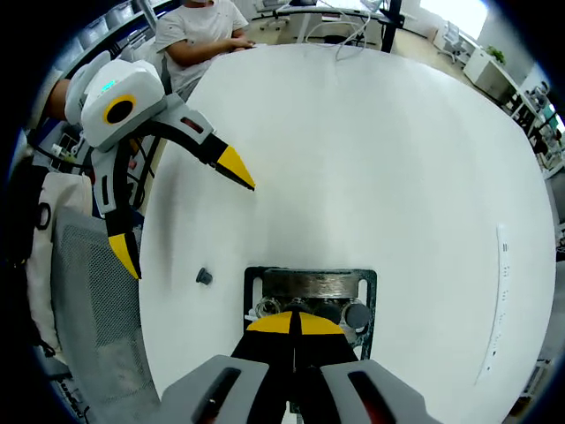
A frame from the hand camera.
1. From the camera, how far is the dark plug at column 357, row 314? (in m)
0.119 m.
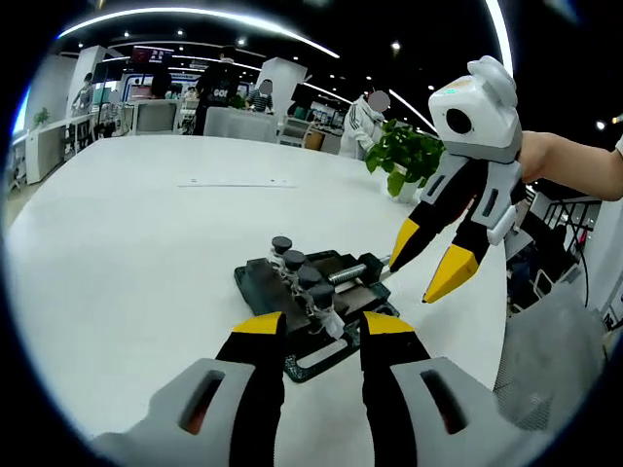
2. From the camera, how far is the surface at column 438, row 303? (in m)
0.267 m.
